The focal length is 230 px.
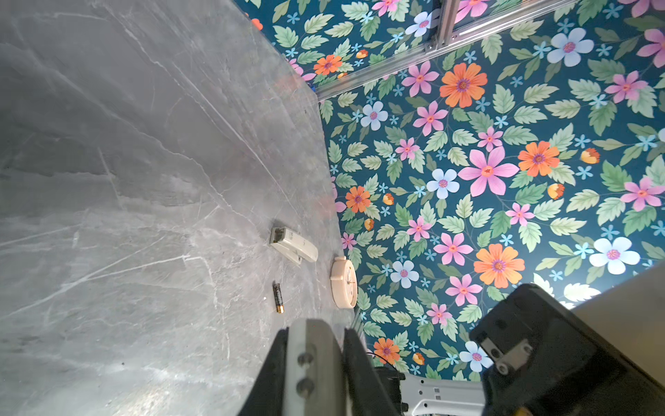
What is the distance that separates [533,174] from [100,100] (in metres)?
0.882

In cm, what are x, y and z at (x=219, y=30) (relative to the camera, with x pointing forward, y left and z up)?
(36.2, 15.5, 26.3)

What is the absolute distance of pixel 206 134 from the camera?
0.302 meters

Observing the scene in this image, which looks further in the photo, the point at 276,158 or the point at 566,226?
the point at 566,226

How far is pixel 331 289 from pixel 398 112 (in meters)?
0.558

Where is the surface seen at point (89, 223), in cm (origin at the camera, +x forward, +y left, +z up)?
(17.8, 17.6, -1.0)

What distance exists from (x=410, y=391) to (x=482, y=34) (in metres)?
0.856

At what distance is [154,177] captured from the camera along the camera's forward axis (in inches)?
9.05

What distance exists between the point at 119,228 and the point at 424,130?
0.765 m

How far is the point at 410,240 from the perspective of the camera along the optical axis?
75.8cm

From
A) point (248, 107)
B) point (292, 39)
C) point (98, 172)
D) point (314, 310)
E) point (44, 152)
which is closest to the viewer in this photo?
point (44, 152)

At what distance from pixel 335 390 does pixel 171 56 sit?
348 mm

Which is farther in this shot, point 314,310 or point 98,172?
point 314,310

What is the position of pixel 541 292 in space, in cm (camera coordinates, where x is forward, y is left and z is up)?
(16.0, -15.4, -5.3)

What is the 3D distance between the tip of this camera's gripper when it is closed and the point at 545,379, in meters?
0.119

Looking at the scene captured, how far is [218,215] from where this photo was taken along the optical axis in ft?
0.975

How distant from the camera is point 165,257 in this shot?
227 mm

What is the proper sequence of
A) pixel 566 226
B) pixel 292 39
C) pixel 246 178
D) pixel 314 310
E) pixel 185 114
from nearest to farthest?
pixel 185 114
pixel 246 178
pixel 314 310
pixel 292 39
pixel 566 226

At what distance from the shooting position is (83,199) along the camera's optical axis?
0.581ft

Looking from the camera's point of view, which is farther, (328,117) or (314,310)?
(328,117)

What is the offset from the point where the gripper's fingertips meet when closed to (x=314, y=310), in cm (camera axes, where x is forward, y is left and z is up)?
(41.3, 0.9, -15.4)

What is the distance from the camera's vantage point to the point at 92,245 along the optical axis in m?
0.177

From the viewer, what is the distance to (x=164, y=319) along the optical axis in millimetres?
217

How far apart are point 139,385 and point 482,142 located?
33.25 inches

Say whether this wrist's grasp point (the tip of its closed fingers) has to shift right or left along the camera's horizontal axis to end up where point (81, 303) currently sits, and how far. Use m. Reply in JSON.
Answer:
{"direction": "left", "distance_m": 0.170}

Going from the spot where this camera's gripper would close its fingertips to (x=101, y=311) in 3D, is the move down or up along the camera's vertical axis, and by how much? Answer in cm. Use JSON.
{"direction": "down", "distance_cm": 2.1}

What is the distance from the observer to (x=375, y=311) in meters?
0.810
